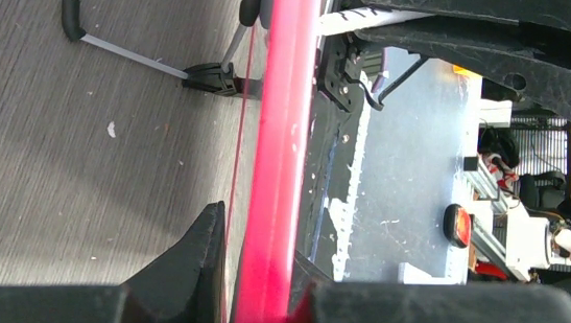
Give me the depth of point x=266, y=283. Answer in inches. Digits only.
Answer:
2.6
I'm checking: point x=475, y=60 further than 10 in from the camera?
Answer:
nope
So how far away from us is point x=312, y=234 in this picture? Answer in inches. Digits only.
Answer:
18.5
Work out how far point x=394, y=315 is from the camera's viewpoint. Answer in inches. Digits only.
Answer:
1.3
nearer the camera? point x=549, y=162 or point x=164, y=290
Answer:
point x=164, y=290
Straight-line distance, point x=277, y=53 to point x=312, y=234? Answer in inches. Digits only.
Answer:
16.2
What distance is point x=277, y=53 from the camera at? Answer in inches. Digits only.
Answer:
2.8
